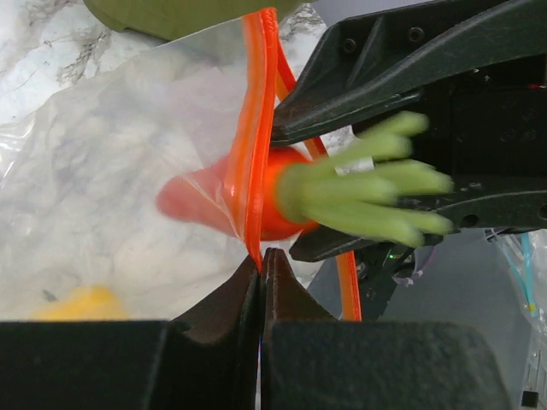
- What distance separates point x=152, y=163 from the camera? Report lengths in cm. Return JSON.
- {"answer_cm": 42}
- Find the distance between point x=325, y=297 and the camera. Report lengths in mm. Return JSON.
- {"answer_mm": 507}
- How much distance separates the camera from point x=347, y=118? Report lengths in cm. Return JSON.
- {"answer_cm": 13}
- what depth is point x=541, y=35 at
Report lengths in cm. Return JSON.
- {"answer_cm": 12}
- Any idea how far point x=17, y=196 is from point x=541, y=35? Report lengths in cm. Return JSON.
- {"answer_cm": 40}
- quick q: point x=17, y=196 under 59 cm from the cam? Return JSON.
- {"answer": true}
